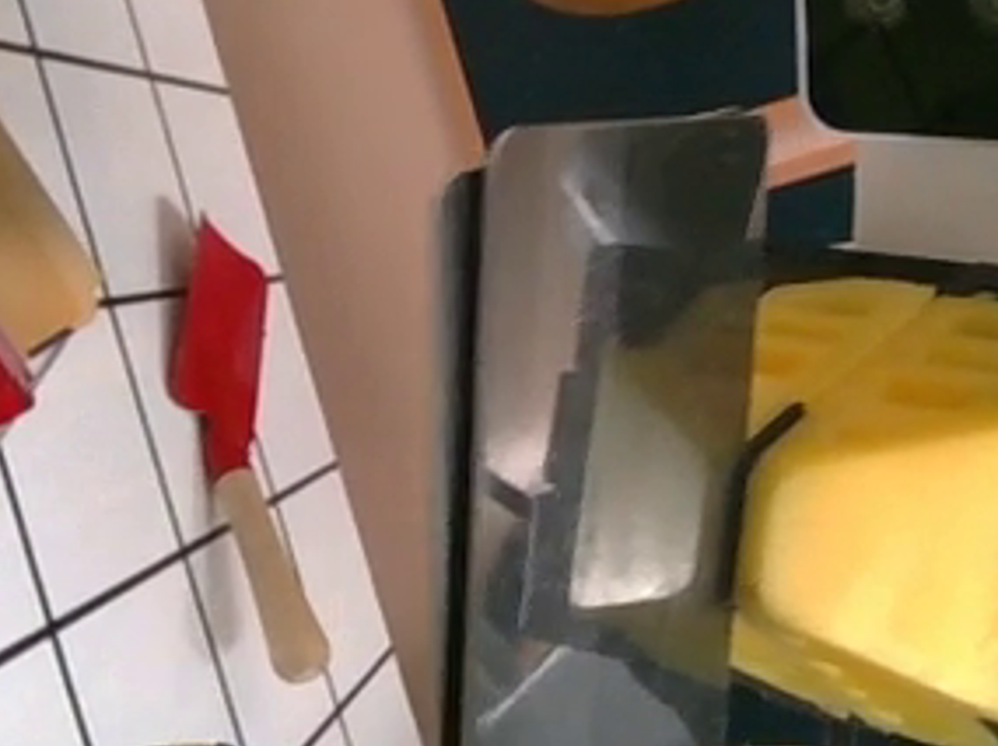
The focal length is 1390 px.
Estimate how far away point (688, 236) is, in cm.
11.1
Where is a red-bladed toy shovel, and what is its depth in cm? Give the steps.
Position in the image: (218, 334)
Opposite edges: (200, 226), (274, 668)
Apparent span = sqrt((274 - 200)^2 + (668 - 226)^2) = 448 px
True span: about 19.1 cm
Distance = focal length * true span / apparent span = 1390 * 19.1 / 448 = 59.3 cm
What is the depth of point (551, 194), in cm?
9.0
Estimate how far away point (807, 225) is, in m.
0.72
